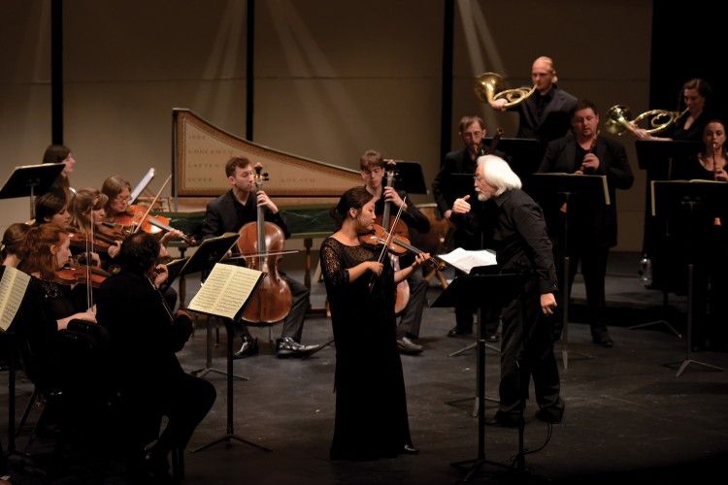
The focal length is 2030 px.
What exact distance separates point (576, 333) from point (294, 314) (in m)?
2.49

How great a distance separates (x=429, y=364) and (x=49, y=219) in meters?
2.93

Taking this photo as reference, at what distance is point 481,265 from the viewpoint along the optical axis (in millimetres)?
10219

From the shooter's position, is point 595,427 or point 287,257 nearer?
point 595,427

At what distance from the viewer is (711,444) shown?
1019 cm

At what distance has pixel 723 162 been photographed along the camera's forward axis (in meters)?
14.2

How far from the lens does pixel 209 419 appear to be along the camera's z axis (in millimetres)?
10875

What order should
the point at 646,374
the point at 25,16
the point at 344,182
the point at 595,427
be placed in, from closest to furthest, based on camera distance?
the point at 595,427 → the point at 646,374 → the point at 344,182 → the point at 25,16

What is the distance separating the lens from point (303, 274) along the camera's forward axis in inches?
767

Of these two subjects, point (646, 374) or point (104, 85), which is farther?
point (104, 85)

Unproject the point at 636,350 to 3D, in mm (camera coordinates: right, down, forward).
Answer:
(1907, 758, 14242)

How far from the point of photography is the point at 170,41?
66.1ft

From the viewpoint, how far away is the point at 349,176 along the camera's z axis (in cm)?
1599

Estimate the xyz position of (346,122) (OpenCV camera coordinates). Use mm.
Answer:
(-188, -1256, 21297)

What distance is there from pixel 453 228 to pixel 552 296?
23.5 ft

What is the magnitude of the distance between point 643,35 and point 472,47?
1787 millimetres

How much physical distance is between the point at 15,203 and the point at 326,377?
280 inches

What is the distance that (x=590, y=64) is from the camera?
70.1 feet

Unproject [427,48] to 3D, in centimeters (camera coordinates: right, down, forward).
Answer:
(66, -203, 2127)

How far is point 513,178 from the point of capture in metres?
10.6

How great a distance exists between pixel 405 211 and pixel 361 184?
80.5 inches

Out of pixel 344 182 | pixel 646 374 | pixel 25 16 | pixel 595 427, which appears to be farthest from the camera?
pixel 25 16

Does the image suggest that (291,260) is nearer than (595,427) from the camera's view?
No
